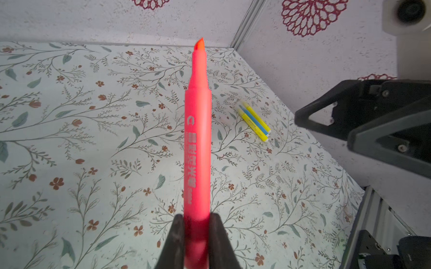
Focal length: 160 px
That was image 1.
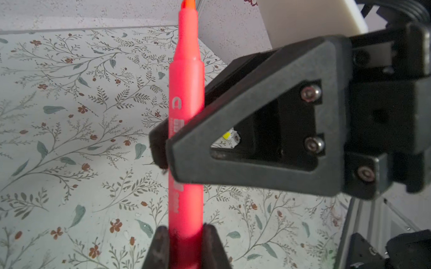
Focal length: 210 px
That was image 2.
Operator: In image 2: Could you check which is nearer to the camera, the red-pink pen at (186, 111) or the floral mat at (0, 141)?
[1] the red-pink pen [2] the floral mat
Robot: 1
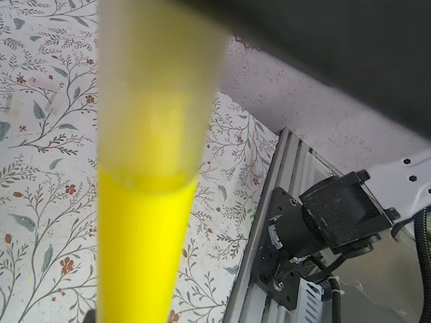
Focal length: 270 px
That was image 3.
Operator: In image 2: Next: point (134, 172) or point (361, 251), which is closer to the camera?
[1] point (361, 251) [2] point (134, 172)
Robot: 2
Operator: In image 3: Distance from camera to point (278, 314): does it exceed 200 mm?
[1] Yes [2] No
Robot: 1
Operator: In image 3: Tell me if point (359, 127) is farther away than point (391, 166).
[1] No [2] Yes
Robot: 2
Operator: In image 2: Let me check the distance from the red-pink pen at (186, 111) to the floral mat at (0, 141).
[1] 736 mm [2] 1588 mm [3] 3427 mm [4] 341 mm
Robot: 4
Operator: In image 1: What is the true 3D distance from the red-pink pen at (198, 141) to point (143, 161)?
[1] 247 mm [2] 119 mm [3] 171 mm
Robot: 1
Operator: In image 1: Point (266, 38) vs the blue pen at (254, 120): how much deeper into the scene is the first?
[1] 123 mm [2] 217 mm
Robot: 2
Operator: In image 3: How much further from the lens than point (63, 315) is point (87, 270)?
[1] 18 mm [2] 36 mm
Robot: 2
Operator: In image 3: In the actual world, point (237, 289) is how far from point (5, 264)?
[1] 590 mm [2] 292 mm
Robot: 2
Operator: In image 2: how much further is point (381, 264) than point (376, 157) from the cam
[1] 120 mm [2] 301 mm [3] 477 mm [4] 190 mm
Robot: 2
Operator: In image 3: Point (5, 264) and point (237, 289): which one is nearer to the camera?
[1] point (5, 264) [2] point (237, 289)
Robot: 1
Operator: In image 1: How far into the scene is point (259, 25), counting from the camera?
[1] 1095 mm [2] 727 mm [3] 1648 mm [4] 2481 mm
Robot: 2
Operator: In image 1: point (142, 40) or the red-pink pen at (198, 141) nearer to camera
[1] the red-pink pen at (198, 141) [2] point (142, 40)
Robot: 1
